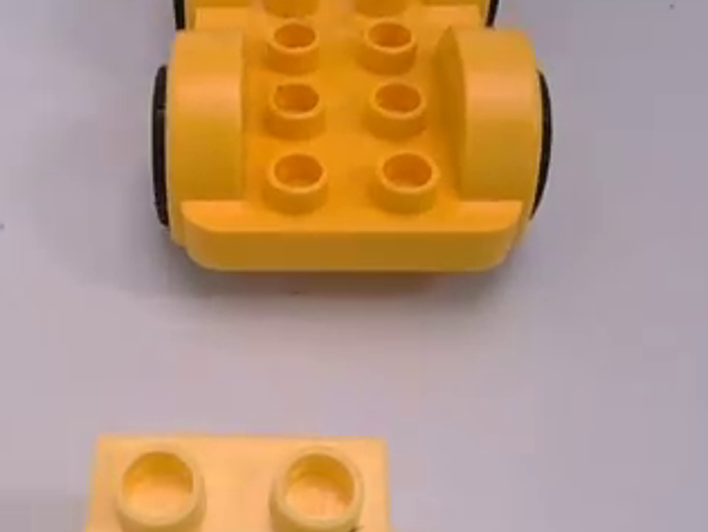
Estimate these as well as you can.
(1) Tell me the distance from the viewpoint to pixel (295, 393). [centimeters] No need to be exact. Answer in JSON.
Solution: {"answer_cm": 14}
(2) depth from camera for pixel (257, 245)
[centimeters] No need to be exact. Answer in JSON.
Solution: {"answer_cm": 13}
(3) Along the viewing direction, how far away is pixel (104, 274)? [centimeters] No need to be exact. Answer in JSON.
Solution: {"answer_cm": 15}
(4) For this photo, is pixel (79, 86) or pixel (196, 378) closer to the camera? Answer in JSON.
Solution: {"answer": "pixel (196, 378)"}
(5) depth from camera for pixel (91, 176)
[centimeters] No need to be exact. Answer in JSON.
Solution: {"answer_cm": 16}
